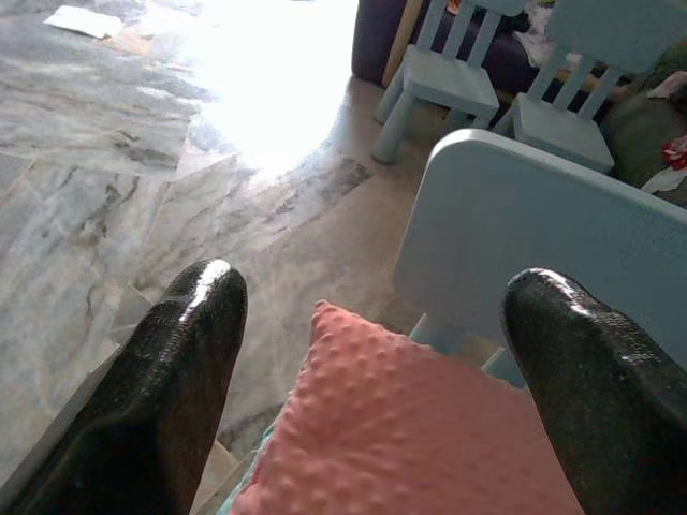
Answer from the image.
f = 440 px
Of the pillow located at column 408, row 418 and point column 68, row 280, the one in front from the camera's view is the pillow located at column 408, row 418.
Point column 173, row 143 is at a depth of 124.3 cm.
Of point column 497, row 397 and point column 363, row 260, the one farther from the camera is point column 363, row 260.
Measured from the camera, point column 5, row 90 is 120.4 cm away.
Straight-line distance, the pillow located at column 408, row 418 to point column 186, row 368: 34.3 cm.
The depth of point column 186, row 368 is 6.7 cm.
Point column 549, row 241 appears at a camera distance of 37.1 cm.
